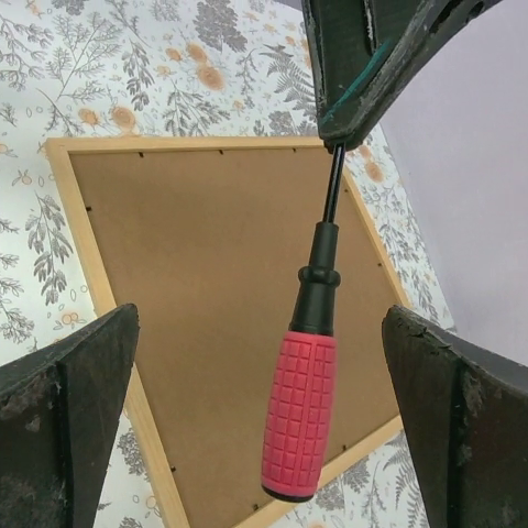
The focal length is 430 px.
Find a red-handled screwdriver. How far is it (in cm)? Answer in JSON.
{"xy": [297, 426], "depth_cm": 14.0}
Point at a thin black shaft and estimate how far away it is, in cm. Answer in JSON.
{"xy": [339, 151], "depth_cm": 16.9}
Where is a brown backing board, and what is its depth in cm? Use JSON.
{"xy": [202, 231], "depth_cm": 47.9}
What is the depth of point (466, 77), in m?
0.667
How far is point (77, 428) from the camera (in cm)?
10.2
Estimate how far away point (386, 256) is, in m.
0.631
